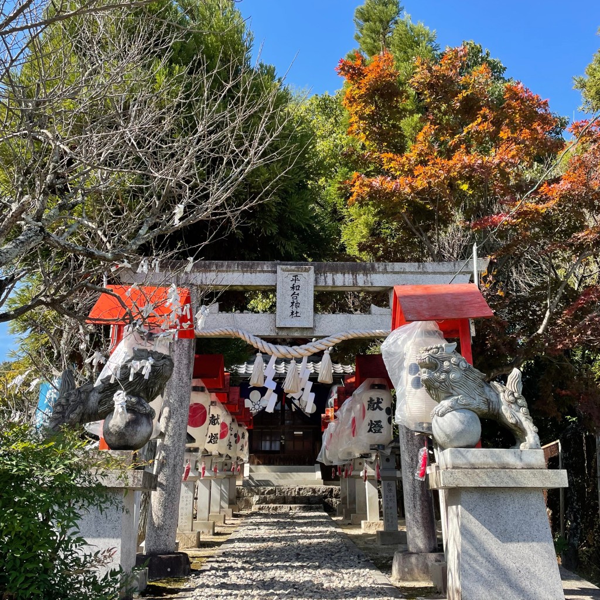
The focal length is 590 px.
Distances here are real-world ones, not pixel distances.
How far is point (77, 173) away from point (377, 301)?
787 cm

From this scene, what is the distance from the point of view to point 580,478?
1136 centimetres

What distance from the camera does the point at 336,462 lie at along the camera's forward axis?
15.8 metres

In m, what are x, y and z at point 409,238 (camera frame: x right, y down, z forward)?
(2.35, -1.32, 12.72)

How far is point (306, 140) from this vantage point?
42.1ft

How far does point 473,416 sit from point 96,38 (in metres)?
5.21

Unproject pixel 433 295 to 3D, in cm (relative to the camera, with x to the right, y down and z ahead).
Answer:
(176, -7, 784)

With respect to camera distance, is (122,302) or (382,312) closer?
(122,302)

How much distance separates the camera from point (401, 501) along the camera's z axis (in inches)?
758

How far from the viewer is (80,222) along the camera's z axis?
17.9 ft

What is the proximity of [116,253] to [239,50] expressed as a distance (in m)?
8.08

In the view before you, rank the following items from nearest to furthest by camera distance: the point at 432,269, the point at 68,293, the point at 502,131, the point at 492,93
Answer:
1. the point at 68,293
2. the point at 432,269
3. the point at 502,131
4. the point at 492,93

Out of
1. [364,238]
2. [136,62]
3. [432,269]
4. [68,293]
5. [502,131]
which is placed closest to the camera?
[68,293]

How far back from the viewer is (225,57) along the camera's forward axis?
460 inches

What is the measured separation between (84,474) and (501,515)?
3686 millimetres

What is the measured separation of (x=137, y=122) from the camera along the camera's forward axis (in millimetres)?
6238

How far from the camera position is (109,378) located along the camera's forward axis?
251 inches

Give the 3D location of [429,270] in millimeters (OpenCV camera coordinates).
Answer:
(1948, -437, 8969)

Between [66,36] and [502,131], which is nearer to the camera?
[66,36]

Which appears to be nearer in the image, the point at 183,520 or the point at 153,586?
the point at 153,586

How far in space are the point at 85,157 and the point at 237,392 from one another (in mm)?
10756

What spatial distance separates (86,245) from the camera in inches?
366

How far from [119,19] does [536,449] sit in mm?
6558
